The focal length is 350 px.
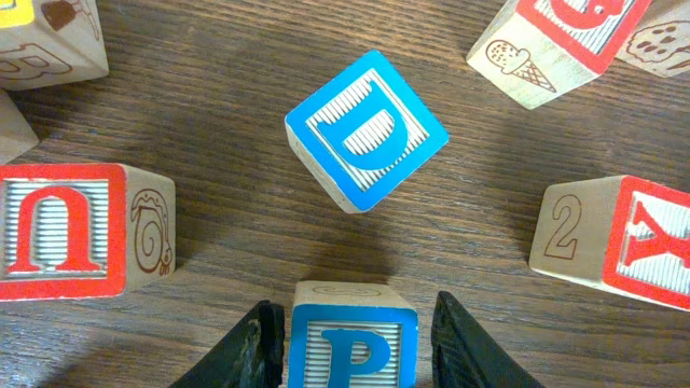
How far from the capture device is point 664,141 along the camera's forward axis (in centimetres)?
12.9

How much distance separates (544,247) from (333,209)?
70mm

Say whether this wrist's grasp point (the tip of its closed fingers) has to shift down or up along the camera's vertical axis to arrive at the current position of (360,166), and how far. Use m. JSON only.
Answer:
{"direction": "up", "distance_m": 0.041}

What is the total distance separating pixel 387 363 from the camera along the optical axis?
0.267 feet

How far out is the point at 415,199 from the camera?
11.8 cm

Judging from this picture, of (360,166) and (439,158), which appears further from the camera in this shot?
(439,158)

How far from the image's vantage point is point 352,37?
11.9 centimetres

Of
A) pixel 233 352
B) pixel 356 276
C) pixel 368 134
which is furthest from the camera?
pixel 356 276

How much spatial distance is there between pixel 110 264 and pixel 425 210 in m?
0.09

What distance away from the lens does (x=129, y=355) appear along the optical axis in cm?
10.5

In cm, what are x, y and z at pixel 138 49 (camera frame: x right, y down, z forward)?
(-6.7, -4.7, 11.2)

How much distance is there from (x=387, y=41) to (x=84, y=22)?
92 millimetres

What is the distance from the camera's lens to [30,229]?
7.7cm

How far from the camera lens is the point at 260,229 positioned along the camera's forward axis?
0.11 m

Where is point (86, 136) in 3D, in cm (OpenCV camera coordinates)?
(-8.1, -1.8, 10.8)

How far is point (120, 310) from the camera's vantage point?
0.11 m

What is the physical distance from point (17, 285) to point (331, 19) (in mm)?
113

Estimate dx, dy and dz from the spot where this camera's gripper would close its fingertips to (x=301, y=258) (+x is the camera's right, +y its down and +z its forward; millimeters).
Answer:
(-13, -13, 17)

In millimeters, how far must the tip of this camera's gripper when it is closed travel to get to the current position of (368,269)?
23

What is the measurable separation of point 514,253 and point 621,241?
33 millimetres

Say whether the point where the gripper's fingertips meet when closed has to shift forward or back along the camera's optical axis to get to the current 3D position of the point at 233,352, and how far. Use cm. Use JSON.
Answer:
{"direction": "back", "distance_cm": 3.0}

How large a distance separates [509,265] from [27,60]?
6.09 inches

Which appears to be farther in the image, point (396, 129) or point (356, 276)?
point (356, 276)

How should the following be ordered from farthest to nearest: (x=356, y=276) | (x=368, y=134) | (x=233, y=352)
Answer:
(x=356, y=276) > (x=368, y=134) > (x=233, y=352)

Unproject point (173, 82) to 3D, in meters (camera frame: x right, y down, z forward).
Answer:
(-0.056, -0.036, 0.113)

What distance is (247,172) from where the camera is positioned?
0.11m

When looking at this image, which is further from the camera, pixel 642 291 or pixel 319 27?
pixel 319 27
